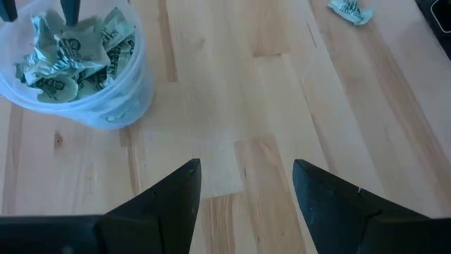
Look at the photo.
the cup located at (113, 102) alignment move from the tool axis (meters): 0.094 left and 0.017 up
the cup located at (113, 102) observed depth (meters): 0.166
